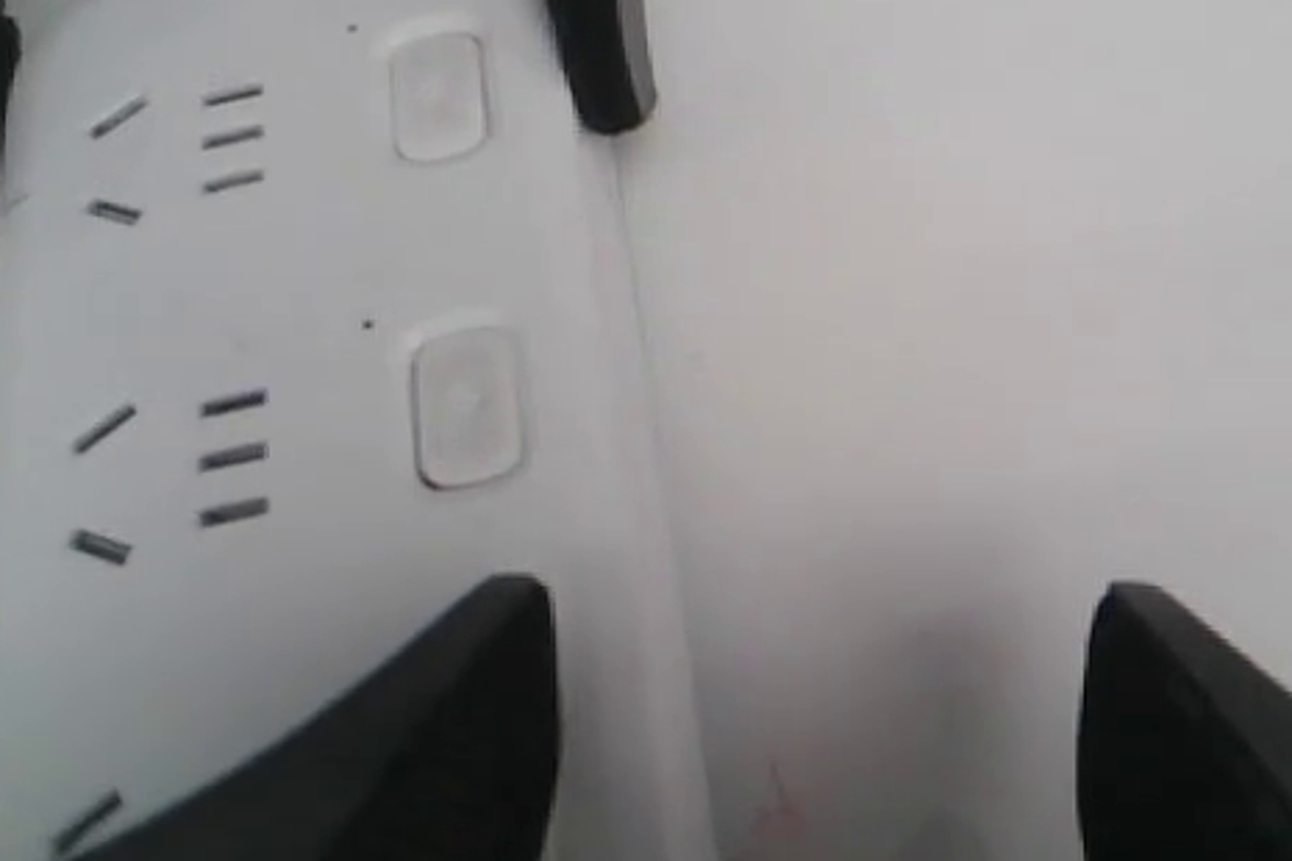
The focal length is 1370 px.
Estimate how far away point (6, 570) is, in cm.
14.6
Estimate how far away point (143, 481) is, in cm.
14.8
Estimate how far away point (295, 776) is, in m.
0.081
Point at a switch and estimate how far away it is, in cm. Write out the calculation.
Position in the image: (462, 370)
Edge pixels: (415, 411), (518, 404)
Size in pixels = sqrt((518 - 415)^2 + (411 - 404)^2) = 103 px
True size ≈ 1.1 cm
Distance from the camera = focal length * true size / size in pixels = 1370 * 1.1 / 103 = 14.6 cm
